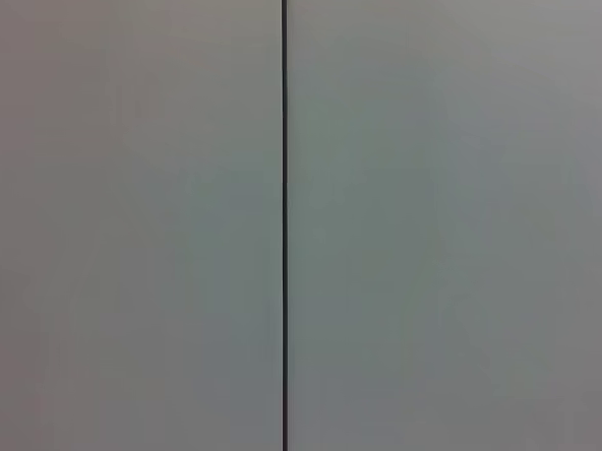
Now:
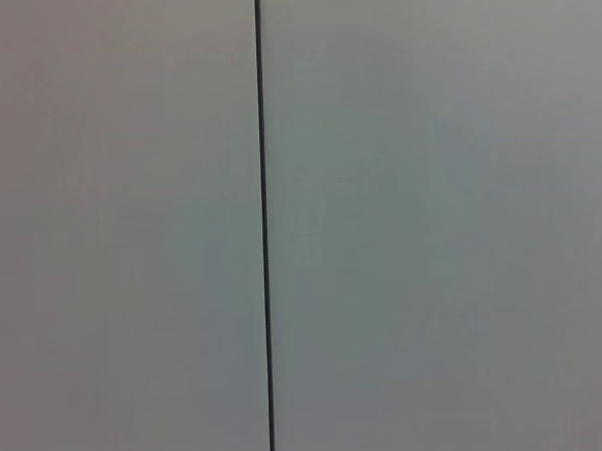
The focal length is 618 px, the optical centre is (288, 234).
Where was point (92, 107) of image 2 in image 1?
[123, 69]
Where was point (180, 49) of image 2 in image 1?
[209, 17]
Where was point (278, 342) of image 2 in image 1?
[294, 303]
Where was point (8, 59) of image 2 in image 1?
[47, 22]
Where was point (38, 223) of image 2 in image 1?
[68, 178]
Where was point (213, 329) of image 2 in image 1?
[231, 287]
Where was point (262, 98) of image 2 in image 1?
[286, 66]
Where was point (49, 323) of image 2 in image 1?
[76, 273]
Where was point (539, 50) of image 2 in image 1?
[559, 26]
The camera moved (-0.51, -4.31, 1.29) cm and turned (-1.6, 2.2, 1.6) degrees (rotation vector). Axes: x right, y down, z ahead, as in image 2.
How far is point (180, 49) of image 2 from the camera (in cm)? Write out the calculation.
Match in image 1: (209, 17)
Lens distortion: small
With the camera's turn undone = (209, 17) rotated by (1.6, -2.2, -1.6) degrees = (177, -1)
Parallax in y = -1 - 49 = -50 px
Pixels from centre = -1 - 234 = -235 px
Depth = (focal length · move down - pixels from centre · move ahead) / parallax = (618 · (-4.31) - (-235) · 1.29) / (-50) = (-2663.58 - (-303.15)) / (-50) = -2360.43 / (-50) = 47.2 cm
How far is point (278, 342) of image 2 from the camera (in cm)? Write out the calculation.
Match in image 1: (294, 303)
Lens distortion: small
With the camera's turn undone = (294, 303) rotated by (1.6, -2.2, -1.6) degrees = (272, 286)
Parallax in y = 286 - 342 = -56 px
Pixels from centre = 286 - 234 = 52 px
Depth = (focal length · move down - pixels from centre · move ahead) / parallax = (618 · (-4.31) - 52 · 1.29) / (-56) = (-2663.58 - 67.08) / (-56) = -2730.66 / (-56) = 48.8 cm
